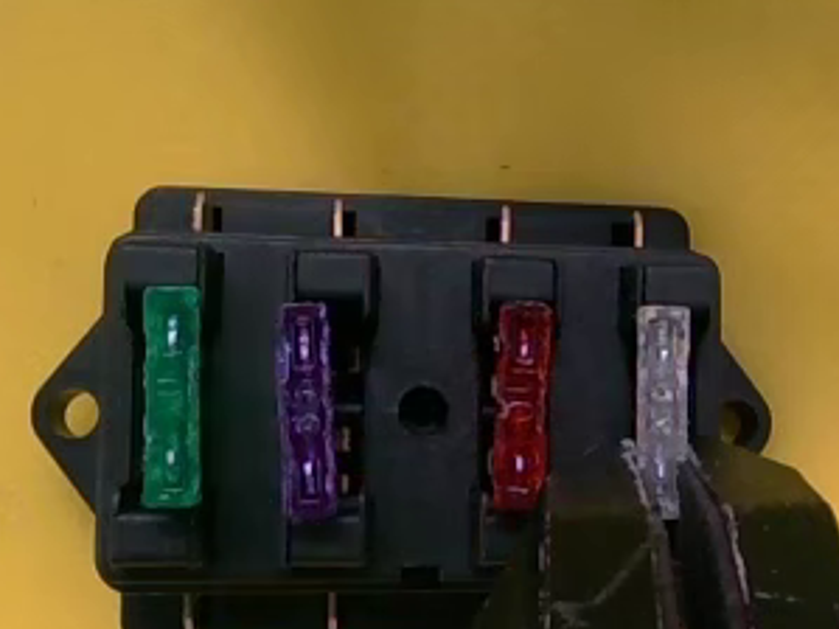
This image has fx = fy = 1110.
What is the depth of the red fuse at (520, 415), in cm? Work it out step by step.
Physical span ≈ 2.1 cm
Edges: (516, 512), (526, 302)
Span in pixels = √((526 − 516)² + (512 − 302)²) = 210 px
Depth = focal length × physical span / span in pixels = 1110 × 2.1 / 210 = 11.1 cm
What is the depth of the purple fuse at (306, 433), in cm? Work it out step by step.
Physical span ≈ 2.1 cm
Edges: (300, 303), (311, 519)
Span in pixels = √((311 − 300)² + (519 − 303)²) = 216 px
Depth = focal length × physical span / span in pixels = 1110 × 2.1 / 216 = 10.8 cm
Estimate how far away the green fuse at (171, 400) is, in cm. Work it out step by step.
Physical span ≈ 2.1 cm
Edges: (171, 287), (171, 506)
Span in pixels = 506 − 287 = 219 px
Depth = focal length × physical span / span in pixels = 1110 × 2.1 / 219 = 10.6 cm
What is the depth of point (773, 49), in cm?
14.0
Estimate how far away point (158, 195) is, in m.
0.121
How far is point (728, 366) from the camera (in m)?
0.125
